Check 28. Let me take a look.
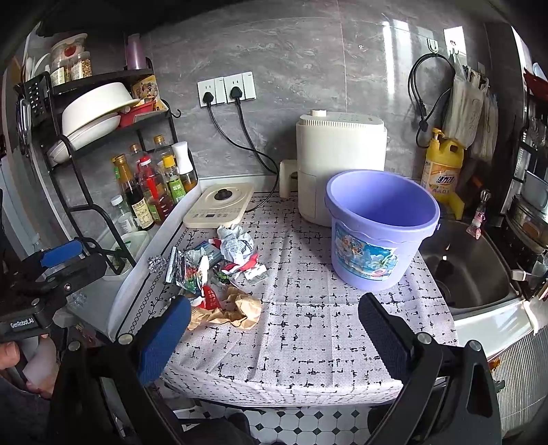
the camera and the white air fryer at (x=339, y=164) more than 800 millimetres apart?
no

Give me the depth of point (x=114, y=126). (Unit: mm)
around 351 millimetres

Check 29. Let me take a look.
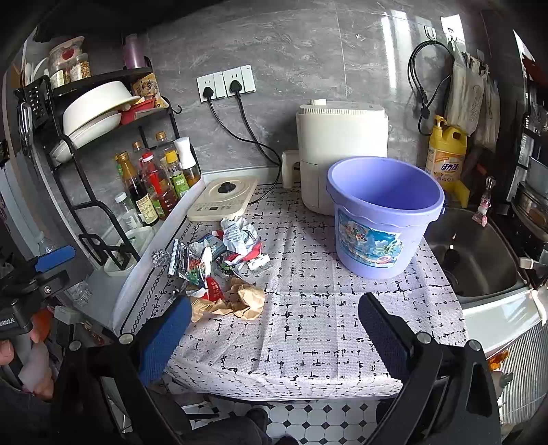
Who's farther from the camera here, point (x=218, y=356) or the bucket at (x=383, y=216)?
point (x=218, y=356)

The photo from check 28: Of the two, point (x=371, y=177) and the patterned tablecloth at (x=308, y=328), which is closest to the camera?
the patterned tablecloth at (x=308, y=328)

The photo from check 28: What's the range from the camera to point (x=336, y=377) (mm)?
around 229 millimetres

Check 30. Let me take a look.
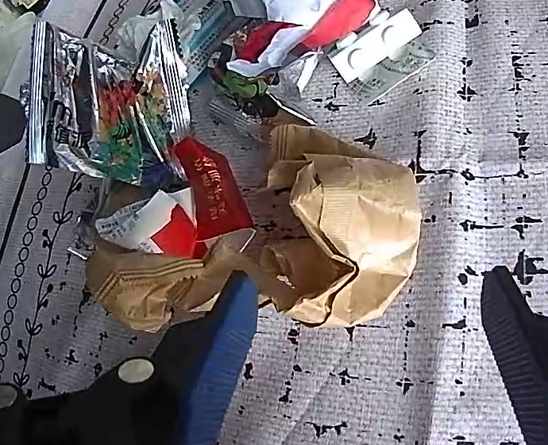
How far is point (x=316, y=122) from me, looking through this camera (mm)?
around 224 millimetres

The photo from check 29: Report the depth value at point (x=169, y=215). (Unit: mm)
around 587 millimetres

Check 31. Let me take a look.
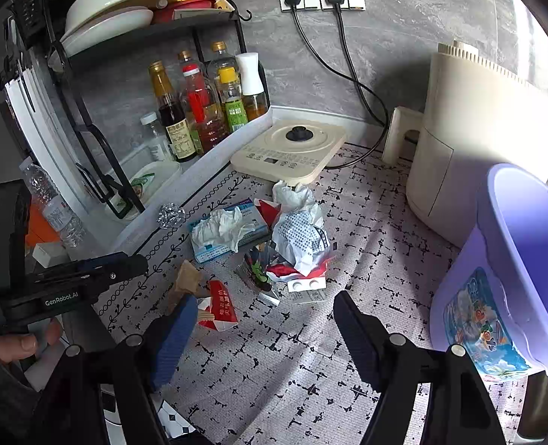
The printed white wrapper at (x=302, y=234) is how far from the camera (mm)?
around 213 millimetres

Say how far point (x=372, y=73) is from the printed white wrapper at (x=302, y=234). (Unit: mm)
around 382 millimetres

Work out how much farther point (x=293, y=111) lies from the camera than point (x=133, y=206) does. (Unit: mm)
around 157 millimetres

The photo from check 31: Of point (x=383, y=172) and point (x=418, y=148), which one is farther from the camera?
point (x=383, y=172)

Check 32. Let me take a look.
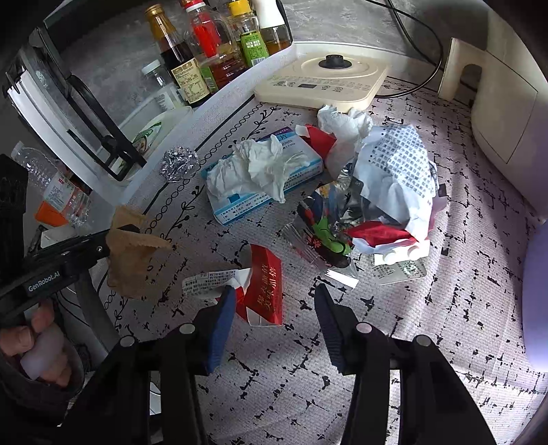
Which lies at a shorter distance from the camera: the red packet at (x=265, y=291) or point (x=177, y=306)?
the red packet at (x=265, y=291)

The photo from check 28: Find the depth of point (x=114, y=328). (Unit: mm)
around 299 millimetres

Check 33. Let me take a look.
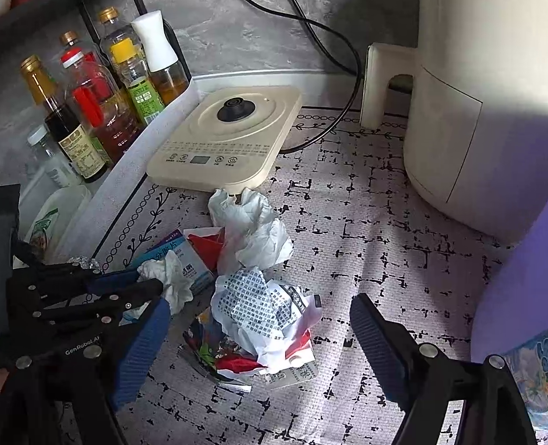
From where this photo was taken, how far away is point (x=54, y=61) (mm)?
around 314 millimetres

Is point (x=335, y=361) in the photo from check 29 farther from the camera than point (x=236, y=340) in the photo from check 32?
yes

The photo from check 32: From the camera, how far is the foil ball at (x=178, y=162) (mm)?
around 202 millimetres

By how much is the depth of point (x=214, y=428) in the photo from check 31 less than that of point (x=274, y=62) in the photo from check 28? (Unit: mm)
314 millimetres

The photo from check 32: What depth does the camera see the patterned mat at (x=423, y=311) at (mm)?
around 115 millimetres

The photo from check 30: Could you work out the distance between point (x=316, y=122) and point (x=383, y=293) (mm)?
around 94 millimetres

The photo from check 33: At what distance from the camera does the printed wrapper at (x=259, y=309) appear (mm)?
around 138 millimetres

